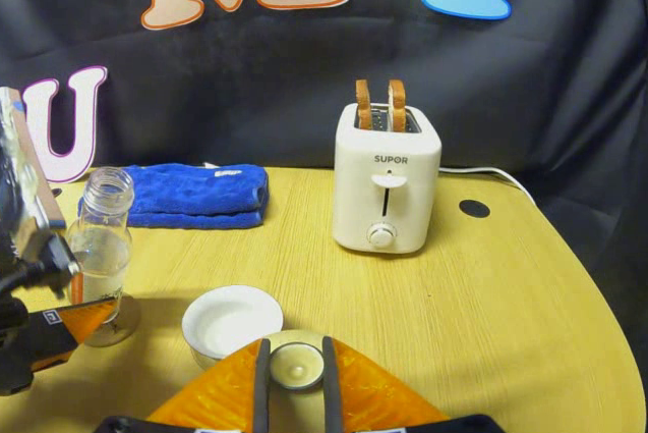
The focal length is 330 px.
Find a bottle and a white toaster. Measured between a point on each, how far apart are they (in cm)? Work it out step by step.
Bottle: pixel (99, 237), depth: about 23.4 cm
White toaster: pixel (389, 161), depth: about 34.2 cm
Difference in the image plane: about 27.6 cm
Depth difference = 34.2 - 23.4 = 10.8 cm
Straight-line distance = sqrt(difference in the image plane^2 + depth difference^2) = sqrt(27.6^2 + 10.8^2) = 29.6 cm
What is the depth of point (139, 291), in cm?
36.2
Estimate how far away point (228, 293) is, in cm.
29.4
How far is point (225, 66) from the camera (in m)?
0.57
